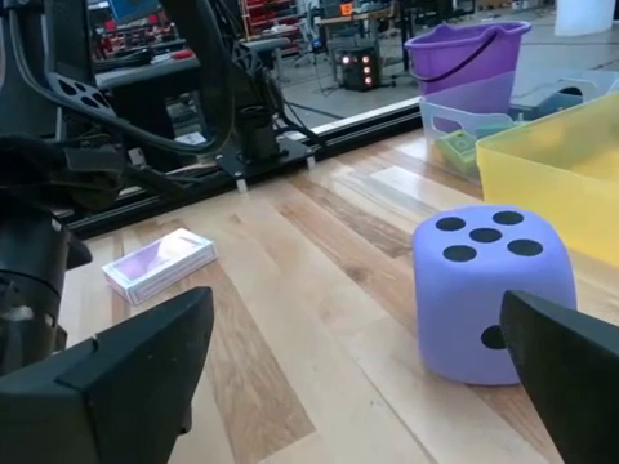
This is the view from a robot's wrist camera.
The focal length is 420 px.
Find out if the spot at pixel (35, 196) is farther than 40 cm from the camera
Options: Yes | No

No

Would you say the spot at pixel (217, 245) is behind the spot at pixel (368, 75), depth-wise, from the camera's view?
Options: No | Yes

No

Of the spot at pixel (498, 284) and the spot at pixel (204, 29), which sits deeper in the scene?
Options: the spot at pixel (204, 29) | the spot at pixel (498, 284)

the spot at pixel (204, 29)

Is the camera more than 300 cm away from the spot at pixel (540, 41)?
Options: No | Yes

Yes

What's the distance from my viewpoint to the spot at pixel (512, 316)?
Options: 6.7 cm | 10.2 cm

10.2 cm

